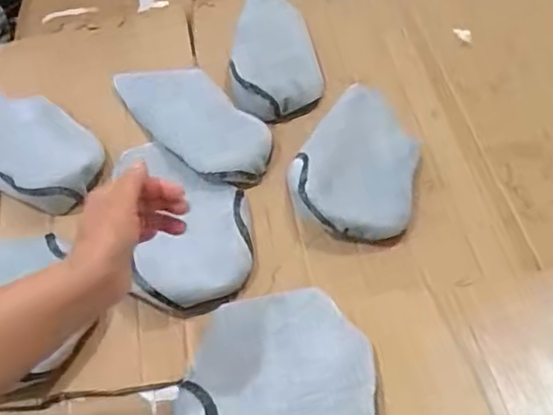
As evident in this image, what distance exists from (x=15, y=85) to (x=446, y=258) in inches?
35.76

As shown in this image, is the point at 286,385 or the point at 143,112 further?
the point at 143,112

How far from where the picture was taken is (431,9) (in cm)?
107.0

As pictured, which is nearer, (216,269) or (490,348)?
(490,348)

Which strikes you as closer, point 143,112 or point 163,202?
point 163,202

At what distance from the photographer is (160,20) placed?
1.085 meters

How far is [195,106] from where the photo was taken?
917mm

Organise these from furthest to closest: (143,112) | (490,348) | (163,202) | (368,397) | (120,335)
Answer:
(143,112) > (120,335) > (490,348) > (368,397) > (163,202)

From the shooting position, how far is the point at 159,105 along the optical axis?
91.8 centimetres

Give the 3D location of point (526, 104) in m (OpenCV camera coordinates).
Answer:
(0.409, -0.172, 1.012)

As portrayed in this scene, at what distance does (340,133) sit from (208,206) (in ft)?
0.755

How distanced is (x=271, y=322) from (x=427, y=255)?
28.5 centimetres

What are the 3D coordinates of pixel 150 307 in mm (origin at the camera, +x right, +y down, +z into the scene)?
(-163, 127, 744)

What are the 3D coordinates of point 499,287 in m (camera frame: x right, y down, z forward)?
(0.255, 0.091, 0.714)

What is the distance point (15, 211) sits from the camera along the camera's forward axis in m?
0.824

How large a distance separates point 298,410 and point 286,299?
0.132m

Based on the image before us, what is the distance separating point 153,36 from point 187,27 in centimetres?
7.1

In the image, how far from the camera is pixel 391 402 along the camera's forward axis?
2.009 ft

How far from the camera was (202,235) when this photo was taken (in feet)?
2.522

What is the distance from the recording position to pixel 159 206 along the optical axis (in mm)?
523

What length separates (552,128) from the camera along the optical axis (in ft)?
3.295

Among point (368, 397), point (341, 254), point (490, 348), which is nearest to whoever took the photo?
point (368, 397)

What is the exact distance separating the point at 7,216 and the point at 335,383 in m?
0.523
